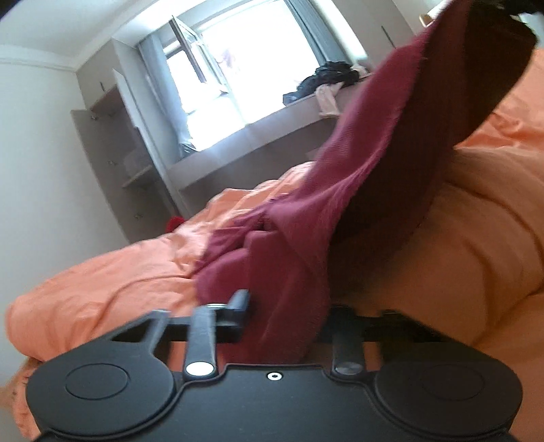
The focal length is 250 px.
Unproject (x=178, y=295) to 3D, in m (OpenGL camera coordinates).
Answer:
(-0.101, -0.063, -0.245)

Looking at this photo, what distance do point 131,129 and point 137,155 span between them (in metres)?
0.479

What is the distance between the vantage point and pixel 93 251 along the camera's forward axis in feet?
4.913

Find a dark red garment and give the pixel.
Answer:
[343, 190]

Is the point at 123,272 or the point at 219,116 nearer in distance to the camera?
the point at 123,272

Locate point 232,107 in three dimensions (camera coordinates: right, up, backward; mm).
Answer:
(-443, 1302, -2339)

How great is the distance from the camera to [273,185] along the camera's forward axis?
69.8 centimetres

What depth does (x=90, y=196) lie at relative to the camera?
1.598 metres

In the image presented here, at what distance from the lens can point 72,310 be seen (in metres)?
0.303

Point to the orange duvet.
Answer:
(476, 238)

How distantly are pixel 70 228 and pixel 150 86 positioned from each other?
5.311ft

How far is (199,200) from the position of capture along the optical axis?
214.3cm

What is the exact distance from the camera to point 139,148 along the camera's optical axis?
2023mm

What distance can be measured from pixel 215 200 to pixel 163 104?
6.382 feet

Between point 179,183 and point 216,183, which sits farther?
point 216,183

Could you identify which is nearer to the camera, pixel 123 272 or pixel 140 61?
pixel 123 272

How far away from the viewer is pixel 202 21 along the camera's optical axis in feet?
6.158

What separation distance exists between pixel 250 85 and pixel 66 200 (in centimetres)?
209.4

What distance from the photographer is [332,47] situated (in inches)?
72.90
